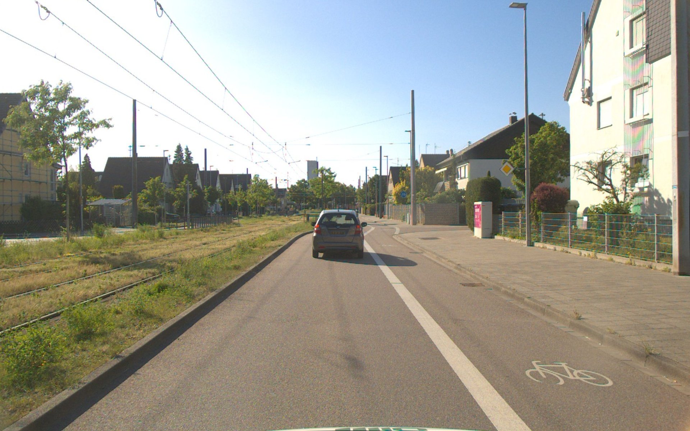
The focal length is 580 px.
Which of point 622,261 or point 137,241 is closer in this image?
point 622,261

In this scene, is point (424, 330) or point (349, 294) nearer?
point (424, 330)

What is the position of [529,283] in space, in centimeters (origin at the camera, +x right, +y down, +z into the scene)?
(364, 138, 1181)

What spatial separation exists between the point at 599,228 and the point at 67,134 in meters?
18.8

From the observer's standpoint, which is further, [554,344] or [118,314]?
[118,314]

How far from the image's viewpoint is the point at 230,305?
9635 mm

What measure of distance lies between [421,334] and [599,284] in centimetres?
524

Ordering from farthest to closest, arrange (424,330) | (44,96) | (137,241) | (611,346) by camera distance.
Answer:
(137,241) > (44,96) > (424,330) > (611,346)

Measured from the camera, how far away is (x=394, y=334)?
7.56 m

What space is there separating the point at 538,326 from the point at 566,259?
8354mm

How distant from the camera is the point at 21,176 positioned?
174ft

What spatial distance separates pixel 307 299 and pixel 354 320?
2091 mm

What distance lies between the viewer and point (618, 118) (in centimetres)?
2594

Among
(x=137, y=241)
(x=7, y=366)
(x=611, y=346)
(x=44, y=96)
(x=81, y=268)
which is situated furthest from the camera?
(x=137, y=241)

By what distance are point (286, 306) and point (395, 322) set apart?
2162 mm

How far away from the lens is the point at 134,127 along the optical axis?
178 feet

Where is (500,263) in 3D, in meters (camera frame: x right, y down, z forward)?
(4.06, 1.34, 15.79)

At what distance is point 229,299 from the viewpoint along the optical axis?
1034 cm

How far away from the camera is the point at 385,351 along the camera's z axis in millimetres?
6665

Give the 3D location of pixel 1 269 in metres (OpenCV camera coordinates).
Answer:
(-9.25, 1.46, 15.37)

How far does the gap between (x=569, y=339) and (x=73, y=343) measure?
19.2ft

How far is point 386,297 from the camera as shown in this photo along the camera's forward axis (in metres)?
10.7

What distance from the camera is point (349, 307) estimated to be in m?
9.62
